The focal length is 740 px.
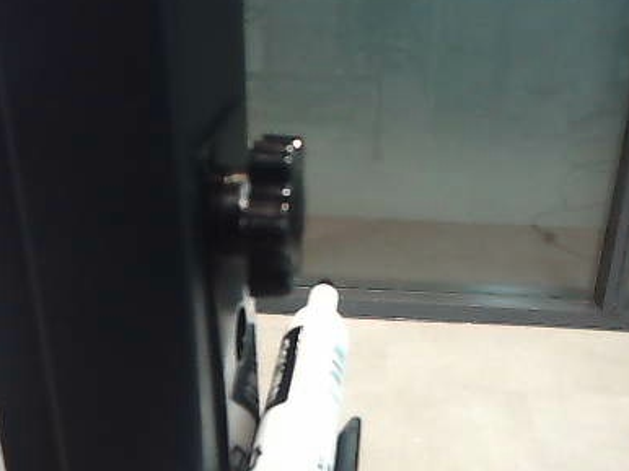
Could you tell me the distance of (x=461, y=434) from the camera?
1512mm

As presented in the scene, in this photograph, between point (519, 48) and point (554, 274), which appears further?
point (554, 274)

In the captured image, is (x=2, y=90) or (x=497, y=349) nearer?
(x=2, y=90)

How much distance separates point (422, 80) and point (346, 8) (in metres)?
0.236

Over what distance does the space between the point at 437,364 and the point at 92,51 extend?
5.741 ft

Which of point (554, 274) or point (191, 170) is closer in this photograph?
point (191, 170)

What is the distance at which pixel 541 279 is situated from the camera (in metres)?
1.912

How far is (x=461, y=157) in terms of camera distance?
180.0cm

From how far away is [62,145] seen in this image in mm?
81

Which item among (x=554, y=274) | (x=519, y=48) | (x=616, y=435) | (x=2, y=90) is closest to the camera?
(x=2, y=90)

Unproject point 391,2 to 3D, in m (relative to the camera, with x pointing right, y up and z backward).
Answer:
(0.172, 0.512, -1.675)

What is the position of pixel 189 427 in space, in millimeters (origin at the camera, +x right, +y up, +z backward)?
(-15, -24, -90)

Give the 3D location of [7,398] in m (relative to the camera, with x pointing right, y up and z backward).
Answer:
(-0.042, -0.022, -0.101)

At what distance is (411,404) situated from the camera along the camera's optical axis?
1604 mm

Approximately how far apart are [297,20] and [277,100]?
18.5 cm

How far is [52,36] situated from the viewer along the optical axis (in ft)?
0.257

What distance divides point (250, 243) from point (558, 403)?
1669 mm

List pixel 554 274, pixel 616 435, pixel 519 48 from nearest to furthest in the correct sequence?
pixel 616 435
pixel 519 48
pixel 554 274

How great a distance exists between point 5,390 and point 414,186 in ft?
5.796

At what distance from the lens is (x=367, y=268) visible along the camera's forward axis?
1.933m

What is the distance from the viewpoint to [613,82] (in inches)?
67.17

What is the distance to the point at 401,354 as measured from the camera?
71.04 inches

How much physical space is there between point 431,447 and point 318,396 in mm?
1415
